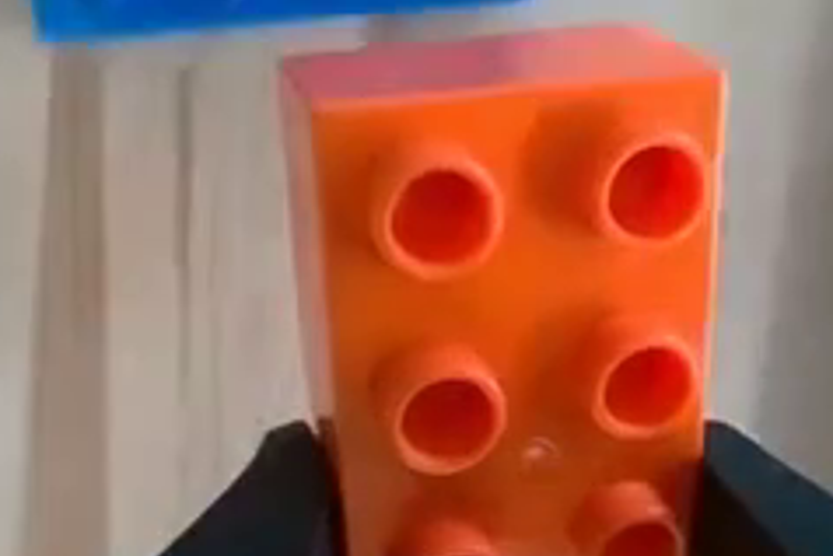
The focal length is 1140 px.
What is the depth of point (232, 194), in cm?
17.0
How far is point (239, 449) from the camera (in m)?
0.178
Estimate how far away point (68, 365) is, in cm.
17.1
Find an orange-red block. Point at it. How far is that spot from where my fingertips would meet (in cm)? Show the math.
Where the fingertips would meet: at (501, 475), depth ≈ 10.9 cm
Orange-red block: at (502, 159), depth ≈ 8.1 cm
Ahead = object depth - fingertip depth = 8.1 - 10.9 = -2.8 cm
Right of the fingertips ≈ -0.3 cm
Down from the fingertips ≈ -2.7 cm
Straight-line distance = √(ahead² + right² + down²) = √((-2.8)² + (-0.3)² + (-2.7)²) = 3.9 cm
